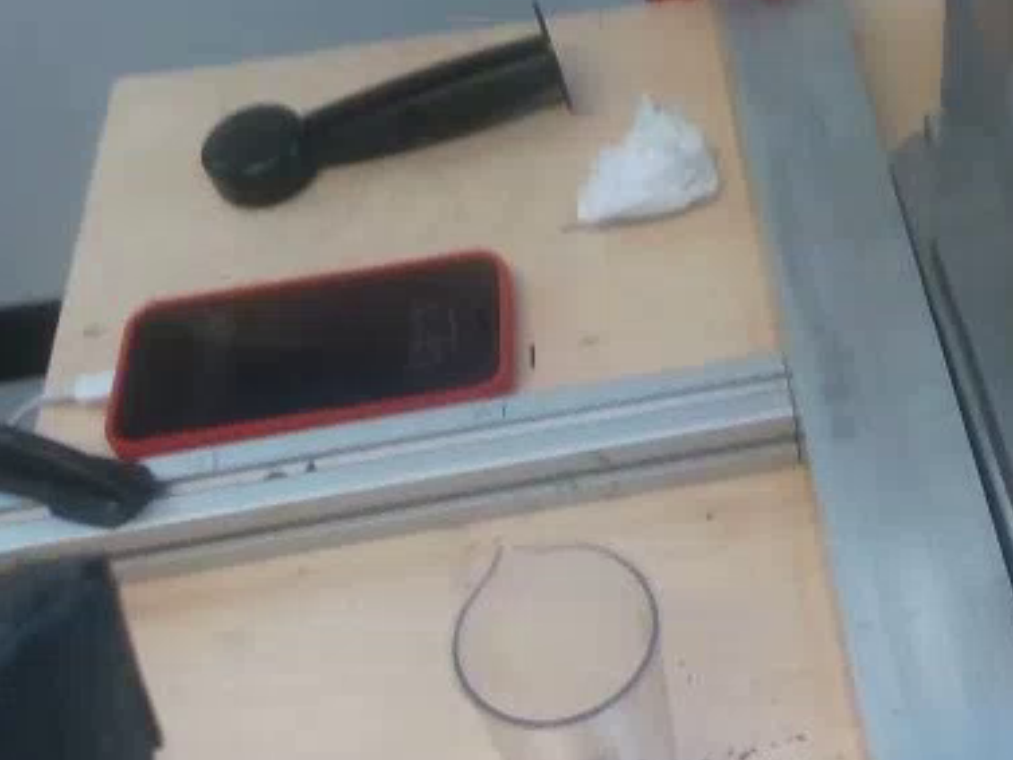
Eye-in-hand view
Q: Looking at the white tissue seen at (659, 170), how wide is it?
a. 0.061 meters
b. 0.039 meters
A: b
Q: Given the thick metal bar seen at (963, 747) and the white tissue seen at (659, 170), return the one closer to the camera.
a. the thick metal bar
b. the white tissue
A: a
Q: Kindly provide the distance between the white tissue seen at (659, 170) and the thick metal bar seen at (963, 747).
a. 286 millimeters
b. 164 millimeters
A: a
